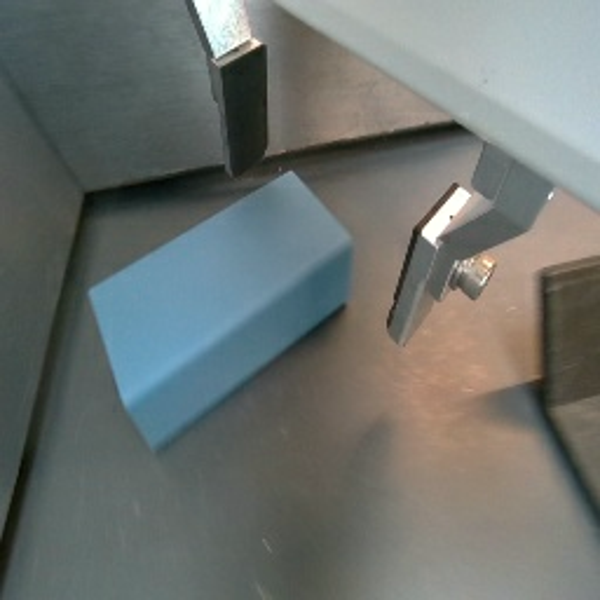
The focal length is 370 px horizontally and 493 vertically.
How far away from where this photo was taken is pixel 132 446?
0.147 m

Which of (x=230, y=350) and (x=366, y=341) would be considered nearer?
(x=230, y=350)

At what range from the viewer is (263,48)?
0.468 ft

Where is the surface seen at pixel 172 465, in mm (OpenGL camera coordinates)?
(-47, -48, -143)

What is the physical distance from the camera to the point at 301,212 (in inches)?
6.51

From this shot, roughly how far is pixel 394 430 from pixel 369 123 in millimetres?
149

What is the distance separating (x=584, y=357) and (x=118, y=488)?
184 mm

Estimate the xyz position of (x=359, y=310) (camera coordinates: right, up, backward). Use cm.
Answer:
(3.2, -0.3, -17.7)

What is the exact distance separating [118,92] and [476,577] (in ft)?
0.814

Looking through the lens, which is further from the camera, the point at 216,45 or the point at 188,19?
the point at 188,19

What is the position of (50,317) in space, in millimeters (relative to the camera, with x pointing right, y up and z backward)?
(-113, -5, -169)

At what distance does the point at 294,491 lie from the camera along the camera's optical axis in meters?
0.137

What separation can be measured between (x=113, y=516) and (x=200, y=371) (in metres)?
0.051

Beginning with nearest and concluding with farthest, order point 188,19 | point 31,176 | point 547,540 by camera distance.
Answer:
point 547,540 < point 31,176 < point 188,19

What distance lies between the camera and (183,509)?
135 mm

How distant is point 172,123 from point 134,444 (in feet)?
0.468

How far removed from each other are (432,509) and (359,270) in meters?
0.091

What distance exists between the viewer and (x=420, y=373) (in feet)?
0.522

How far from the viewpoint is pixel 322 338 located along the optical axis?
17.0cm

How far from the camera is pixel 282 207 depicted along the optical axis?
0.168 m

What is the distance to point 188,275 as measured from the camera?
0.491 feet

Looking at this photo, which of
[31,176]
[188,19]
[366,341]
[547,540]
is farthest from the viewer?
[188,19]

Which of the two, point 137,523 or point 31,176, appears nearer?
point 137,523
